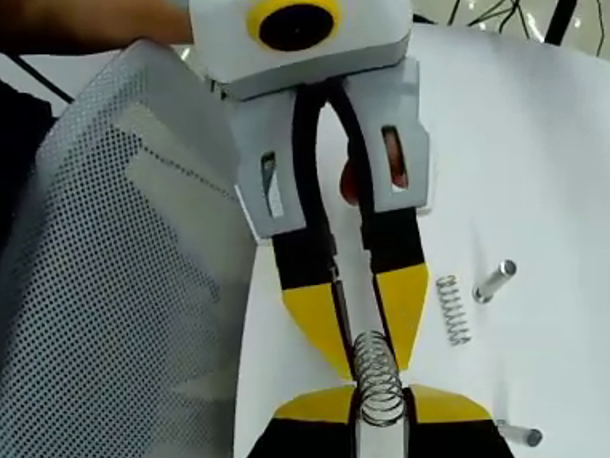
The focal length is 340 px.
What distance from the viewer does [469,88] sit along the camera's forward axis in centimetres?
34.0

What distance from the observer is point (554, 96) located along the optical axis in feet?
1.047

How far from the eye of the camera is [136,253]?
23.2 centimetres

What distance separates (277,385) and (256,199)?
15.6cm

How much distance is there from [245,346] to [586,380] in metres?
0.276

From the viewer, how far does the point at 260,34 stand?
85 mm

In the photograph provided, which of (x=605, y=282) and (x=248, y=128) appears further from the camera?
(x=605, y=282)

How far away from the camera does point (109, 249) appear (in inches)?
8.28

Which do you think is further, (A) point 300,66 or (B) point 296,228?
(B) point 296,228

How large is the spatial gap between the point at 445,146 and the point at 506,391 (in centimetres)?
23.0

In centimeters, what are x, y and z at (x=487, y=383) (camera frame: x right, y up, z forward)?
(12.8, -11.3, 20.1)

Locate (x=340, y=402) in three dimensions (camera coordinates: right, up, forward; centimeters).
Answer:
(0.9, -5.5, 9.8)

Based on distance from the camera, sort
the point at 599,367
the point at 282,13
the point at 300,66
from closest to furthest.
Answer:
the point at 282,13
the point at 300,66
the point at 599,367

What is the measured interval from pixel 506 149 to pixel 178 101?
30.9 cm

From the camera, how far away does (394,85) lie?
12.5 centimetres

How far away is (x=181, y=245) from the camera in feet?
0.903

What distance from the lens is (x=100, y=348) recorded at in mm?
194

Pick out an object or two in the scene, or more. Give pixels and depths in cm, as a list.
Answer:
- pin (493, 281): 19.8 cm
